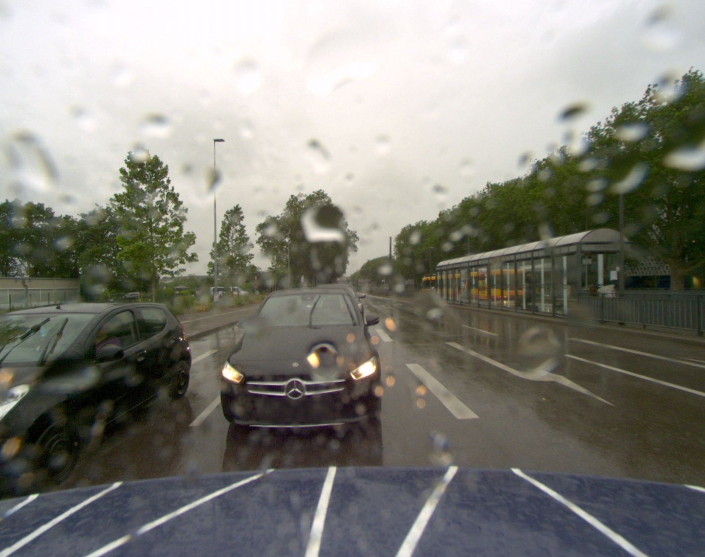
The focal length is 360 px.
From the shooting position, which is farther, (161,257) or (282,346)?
(161,257)

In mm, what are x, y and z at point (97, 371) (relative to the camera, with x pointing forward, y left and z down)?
(3631, 2724, 984)

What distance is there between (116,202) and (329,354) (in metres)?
18.7

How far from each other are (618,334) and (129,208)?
20.8 metres

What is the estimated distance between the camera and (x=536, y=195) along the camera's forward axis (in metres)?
38.3

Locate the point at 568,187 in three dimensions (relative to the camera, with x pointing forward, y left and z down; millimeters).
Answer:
(33760, -19357, -8149)

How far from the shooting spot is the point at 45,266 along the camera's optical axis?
5416 centimetres

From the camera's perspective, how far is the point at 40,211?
5519 cm

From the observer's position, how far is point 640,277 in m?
70.2

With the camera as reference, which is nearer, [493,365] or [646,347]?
[493,365]

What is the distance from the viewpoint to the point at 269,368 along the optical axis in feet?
11.8

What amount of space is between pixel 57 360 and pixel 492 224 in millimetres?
55994

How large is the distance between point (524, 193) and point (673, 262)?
15524 millimetres

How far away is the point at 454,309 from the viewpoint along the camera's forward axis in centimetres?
2214

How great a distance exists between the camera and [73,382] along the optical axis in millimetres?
3042

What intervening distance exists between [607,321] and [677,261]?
112ft

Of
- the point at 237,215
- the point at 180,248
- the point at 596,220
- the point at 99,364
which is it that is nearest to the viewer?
the point at 99,364

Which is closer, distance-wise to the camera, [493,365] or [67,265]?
[493,365]

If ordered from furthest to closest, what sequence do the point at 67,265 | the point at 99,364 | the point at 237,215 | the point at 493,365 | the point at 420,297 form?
the point at 67,265, the point at 420,297, the point at 237,215, the point at 493,365, the point at 99,364

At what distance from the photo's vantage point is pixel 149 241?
1780 cm

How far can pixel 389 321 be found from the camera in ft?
52.2

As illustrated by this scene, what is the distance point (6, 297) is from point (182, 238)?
126 ft

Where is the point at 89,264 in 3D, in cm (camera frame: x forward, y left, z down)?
(5081, 3906, -210)
